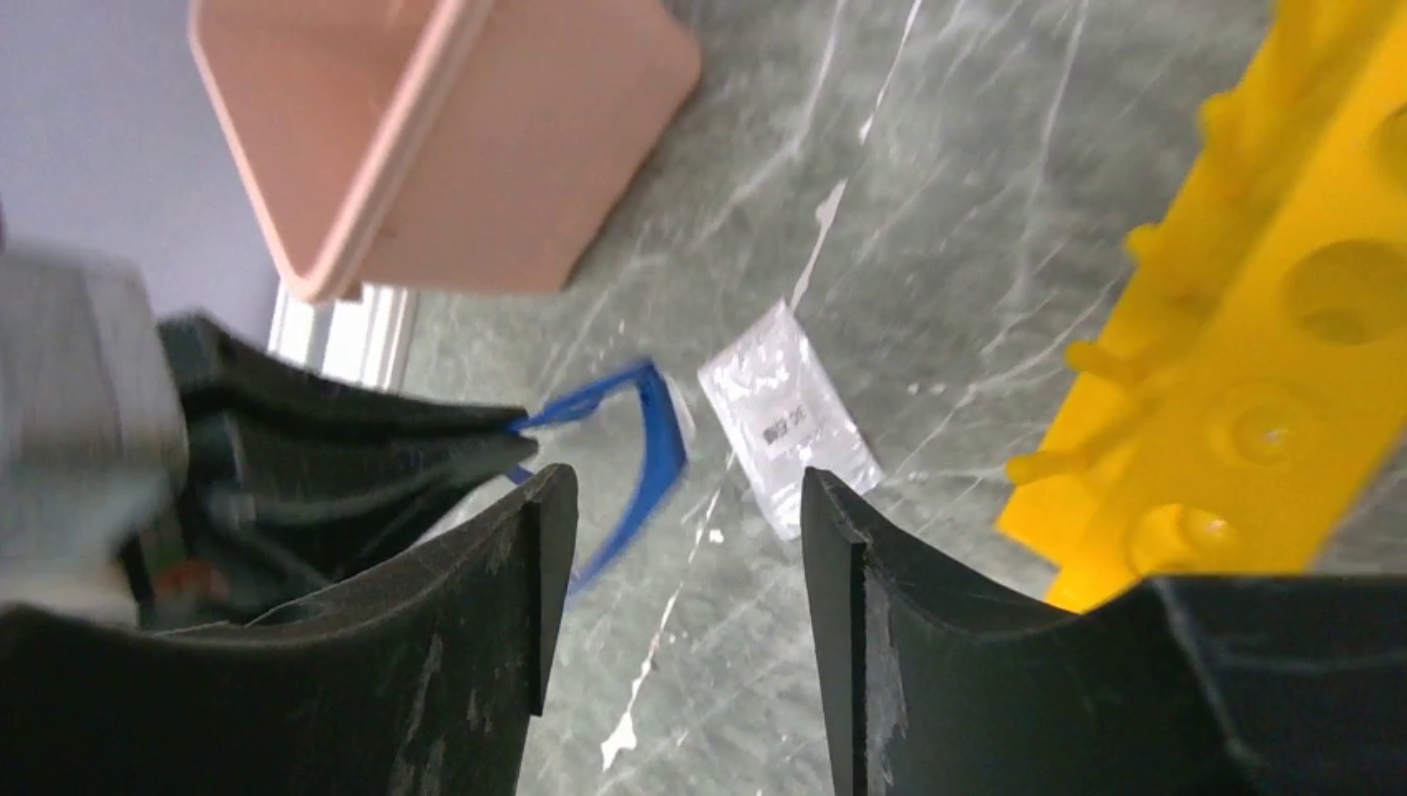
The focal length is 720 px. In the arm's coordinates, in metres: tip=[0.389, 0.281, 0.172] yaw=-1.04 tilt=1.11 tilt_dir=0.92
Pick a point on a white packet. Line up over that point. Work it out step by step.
White packet: at (788, 427)
Where the gripper would land: (965, 477)
Offset right in the image ~ -0.077 m
Offset up in the image ~ 0.022 m
Image right, in the arm's axes = (cos(yaw), sin(yaw)) = (cos(-1.04), sin(-1.04)) = (0.506, -0.862)
Image up, in the arm's axes = (-sin(yaw), cos(yaw)) = (0.862, 0.506)
Move = offset right * image right + offset up * image up = -0.077 * (0.506, -0.862) + 0.022 * (0.862, 0.506) = (-0.020, 0.078) m
Goal = tip + move = (0.389, 0.281) + (-0.020, 0.078) = (0.369, 0.359) m
Length of the move = sqrt((-0.020)**2 + 0.078**2) = 0.081 m
Lined up already (within 0.02 m)? 0.081 >= 0.02, so no
